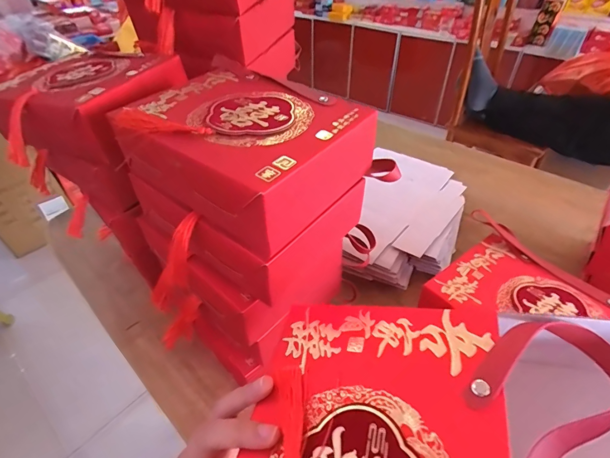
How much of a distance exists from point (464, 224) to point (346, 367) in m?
0.502

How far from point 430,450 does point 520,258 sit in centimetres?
30.6

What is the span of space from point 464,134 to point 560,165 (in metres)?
0.495

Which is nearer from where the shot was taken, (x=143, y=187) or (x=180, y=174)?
(x=180, y=174)

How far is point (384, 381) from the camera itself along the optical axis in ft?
0.620

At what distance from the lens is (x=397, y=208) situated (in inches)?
22.49

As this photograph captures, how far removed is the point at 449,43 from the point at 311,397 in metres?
2.567

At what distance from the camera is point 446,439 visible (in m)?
0.159

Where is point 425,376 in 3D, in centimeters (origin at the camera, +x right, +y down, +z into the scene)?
(6.3, 7.8, 18.2)

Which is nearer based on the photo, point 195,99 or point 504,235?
point 195,99

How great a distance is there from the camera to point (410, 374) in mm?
186

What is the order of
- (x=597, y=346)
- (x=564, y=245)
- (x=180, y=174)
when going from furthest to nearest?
(x=564, y=245)
(x=180, y=174)
(x=597, y=346)

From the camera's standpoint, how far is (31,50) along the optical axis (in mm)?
1358

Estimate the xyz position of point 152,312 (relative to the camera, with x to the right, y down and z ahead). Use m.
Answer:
(-0.207, 0.113, 0.470)

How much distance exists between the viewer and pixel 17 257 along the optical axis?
156.5 centimetres

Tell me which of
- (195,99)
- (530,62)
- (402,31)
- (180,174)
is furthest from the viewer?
(402,31)

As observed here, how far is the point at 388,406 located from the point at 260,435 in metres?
0.069

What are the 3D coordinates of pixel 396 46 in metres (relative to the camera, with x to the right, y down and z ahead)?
(0.649, -1.293, 2.443)

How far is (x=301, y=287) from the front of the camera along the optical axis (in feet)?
1.088

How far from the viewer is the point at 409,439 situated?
16.4 cm

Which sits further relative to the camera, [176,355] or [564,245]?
[564,245]

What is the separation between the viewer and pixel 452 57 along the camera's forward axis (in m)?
2.233

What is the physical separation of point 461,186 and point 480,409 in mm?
531
